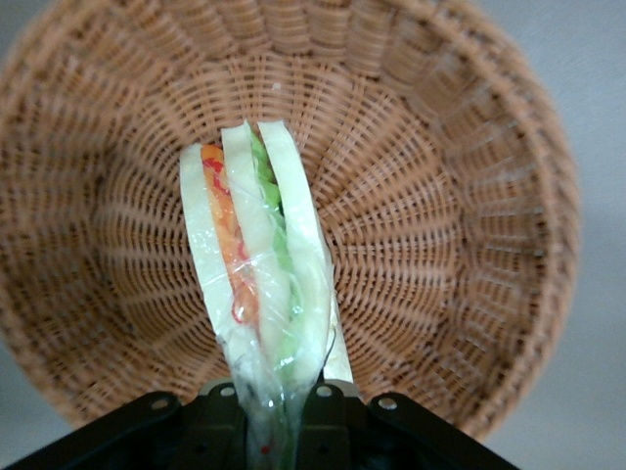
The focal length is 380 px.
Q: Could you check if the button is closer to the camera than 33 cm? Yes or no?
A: There isn't a button in this view.
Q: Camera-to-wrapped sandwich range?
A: That's 14.0 cm.
